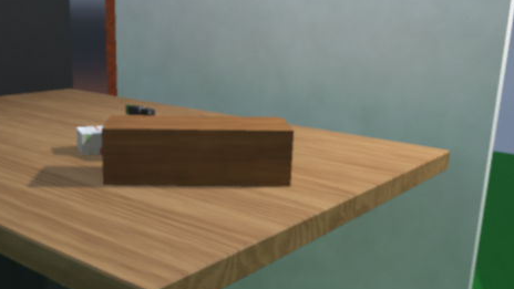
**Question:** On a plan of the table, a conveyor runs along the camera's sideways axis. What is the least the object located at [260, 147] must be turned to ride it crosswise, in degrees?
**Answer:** 83 degrees

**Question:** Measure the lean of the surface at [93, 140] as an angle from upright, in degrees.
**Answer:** 0 degrees

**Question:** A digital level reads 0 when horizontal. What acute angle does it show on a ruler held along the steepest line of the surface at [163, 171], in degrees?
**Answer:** 90 degrees

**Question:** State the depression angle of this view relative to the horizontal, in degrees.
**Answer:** 13 degrees

